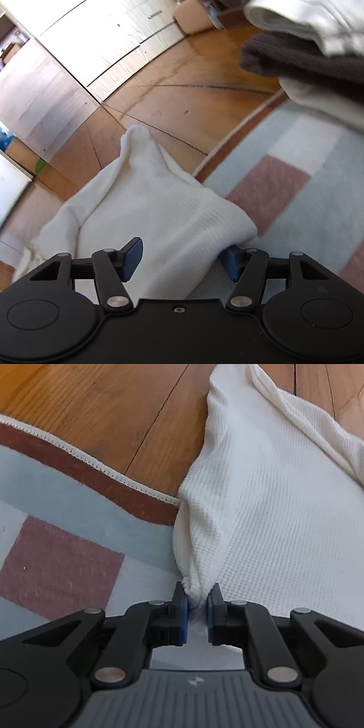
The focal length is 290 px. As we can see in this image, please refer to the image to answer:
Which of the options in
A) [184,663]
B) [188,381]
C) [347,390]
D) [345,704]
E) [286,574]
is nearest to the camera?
[345,704]

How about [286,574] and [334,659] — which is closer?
[334,659]

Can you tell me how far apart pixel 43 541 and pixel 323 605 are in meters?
0.185

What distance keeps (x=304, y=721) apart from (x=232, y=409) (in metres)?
0.229

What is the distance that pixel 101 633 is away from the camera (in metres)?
0.090

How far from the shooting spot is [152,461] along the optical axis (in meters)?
0.194

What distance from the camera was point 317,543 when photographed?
0.205 meters

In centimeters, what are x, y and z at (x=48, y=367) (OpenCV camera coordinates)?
(-11.7, -15.2, 20.0)

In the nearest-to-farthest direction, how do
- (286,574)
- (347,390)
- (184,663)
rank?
(184,663)
(286,574)
(347,390)

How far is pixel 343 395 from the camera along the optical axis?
0.352m

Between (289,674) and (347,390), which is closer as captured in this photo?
(289,674)

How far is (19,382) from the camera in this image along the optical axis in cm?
18.5

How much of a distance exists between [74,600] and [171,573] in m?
0.056

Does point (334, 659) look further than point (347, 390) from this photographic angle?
No

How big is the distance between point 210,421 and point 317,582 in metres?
0.145

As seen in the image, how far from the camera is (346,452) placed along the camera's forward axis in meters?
0.241

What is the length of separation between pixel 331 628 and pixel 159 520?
0.121 meters

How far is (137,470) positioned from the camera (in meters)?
0.188

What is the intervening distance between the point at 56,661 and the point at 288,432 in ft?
0.811

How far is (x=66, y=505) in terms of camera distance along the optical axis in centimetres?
16.5

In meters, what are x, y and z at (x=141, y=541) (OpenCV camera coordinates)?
(-0.024, -0.002, 0.172)

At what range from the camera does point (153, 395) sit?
8.65 inches

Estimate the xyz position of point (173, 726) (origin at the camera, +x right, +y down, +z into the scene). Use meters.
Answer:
(-0.002, 0.037, 0.052)
